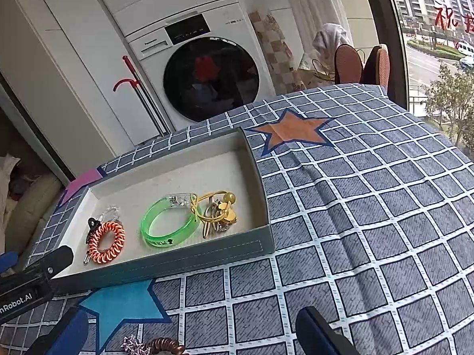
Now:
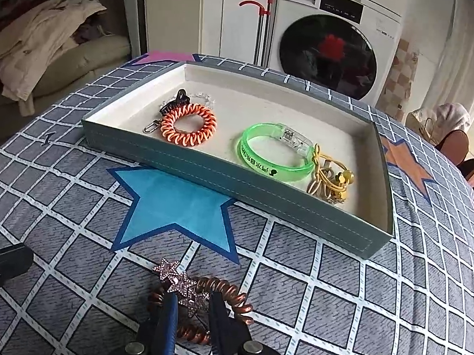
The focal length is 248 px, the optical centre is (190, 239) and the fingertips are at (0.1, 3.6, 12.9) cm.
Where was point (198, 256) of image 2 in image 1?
[145, 332]
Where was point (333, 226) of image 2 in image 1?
[228, 251]
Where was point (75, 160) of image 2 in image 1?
[53, 308]
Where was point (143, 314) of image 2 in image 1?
out of view
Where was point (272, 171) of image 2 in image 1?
[169, 240]
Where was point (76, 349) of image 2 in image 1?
out of view
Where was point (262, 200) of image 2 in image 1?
[171, 268]
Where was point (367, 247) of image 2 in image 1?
[261, 246]
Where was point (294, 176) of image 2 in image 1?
[189, 231]
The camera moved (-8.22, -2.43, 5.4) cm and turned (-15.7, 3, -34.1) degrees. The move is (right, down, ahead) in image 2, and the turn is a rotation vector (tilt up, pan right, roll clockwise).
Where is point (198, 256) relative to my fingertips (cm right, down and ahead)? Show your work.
In image 1: (145, 332)
Lens distortion: too large to triangulate
Estimated depth ≈ 16.8 cm
Right of the camera = (x − centre x) × depth / focal length = (198 − 190) × 16.8 / 248 = 0.5 cm
Down from the camera = (y − centre y) × depth / focal length = (256 − 239) × 16.8 / 248 = 1.2 cm
From the fingertips = (right, down, depth) − fingertips = (0.5, 1.2, 16.8) − (0.1, 3.6, 12.9) = (0.4, -2.4, 3.9) cm
Would the fingertips close on that exact spot? no
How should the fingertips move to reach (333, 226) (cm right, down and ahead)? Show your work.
In image 1: (228, 251)
Lens distortion: too large to triangulate
Estimated depth ≈ 15.9 cm
Right of the camera ≈ 10.5 cm
Down from the camera ≈ -1.0 cm
From the fingertips = (right, down, depth) − fingertips = (10.5, -1.0, 15.9) − (0.1, 3.6, 12.9) = (10.4, -4.6, 3.0) cm
Would the fingertips close on that exact spot? no
